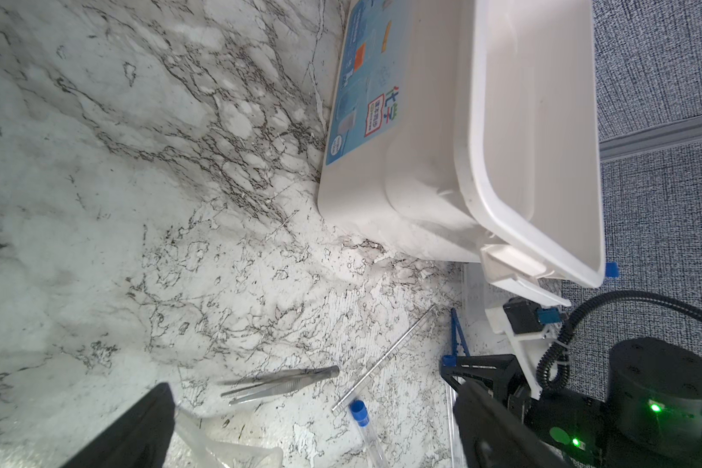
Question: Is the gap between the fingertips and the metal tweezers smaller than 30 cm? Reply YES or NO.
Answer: YES.

